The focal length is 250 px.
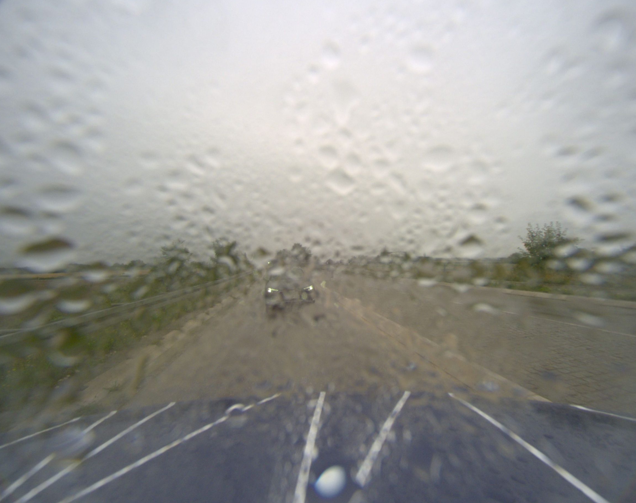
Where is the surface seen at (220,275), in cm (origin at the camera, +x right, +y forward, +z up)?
(-938, 2418, -230)

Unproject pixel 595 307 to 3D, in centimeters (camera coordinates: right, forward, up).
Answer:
(921, 803, -187)

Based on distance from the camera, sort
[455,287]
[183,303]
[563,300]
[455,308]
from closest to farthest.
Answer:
[455,308], [183,303], [563,300], [455,287]

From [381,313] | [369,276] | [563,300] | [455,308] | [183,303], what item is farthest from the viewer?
[369,276]

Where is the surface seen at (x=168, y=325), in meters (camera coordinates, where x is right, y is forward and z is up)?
(-3.80, 6.35, -1.89)

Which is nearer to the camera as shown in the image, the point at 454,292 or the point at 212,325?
the point at 212,325

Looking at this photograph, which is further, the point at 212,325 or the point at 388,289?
the point at 388,289

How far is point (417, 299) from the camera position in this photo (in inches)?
365

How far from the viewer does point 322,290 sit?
13780mm

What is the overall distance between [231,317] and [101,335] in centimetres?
402

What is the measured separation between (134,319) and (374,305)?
6.33 m

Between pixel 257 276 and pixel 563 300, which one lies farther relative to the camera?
pixel 257 276

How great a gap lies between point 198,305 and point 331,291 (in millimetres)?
6018

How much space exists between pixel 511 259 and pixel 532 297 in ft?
25.3

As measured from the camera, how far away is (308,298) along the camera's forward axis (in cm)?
855

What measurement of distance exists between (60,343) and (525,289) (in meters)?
15.0

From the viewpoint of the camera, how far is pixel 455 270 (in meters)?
21.8

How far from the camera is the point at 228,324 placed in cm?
719

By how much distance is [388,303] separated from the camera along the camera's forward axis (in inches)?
332

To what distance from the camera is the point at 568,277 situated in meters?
14.3

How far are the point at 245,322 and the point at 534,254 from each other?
59.5ft

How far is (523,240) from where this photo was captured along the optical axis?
16.5 meters

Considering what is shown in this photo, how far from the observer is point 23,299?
65.4m
